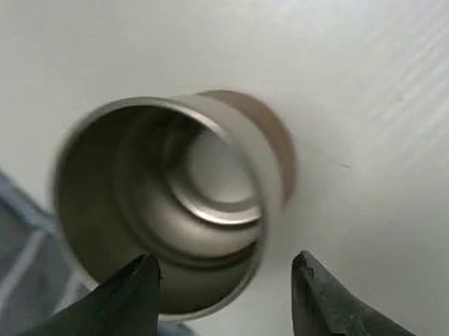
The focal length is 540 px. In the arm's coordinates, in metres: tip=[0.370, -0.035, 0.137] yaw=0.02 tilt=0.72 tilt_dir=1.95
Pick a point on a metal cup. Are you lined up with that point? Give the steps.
Metal cup: at (178, 179)
Spot straight below the gripper: (292, 201)
Error right in the picture ≈ -0.058 m
Error up in the picture ≈ 0.005 m
Picture right, in the arm's axes = (cos(yaw), sin(yaw)) = (cos(0.02), sin(0.02)) = (1.000, 0.020)
Picture up, in the arm's axes = (-sin(yaw), cos(yaw)) = (-0.020, 1.000)
Move = error right × picture right + error up × picture up = -0.058 × (1.000, 0.020) + 0.005 × (-0.020, 1.000) = (-0.058, 0.004) m
Target = tip + move = (0.370, -0.035) + (-0.058, 0.004) = (0.312, -0.031) m
Distance to move = √((-0.058)² + 0.004²) = 0.058 m
Lined up (within 0.02 m)? 0.058 ≥ 0.02, so no
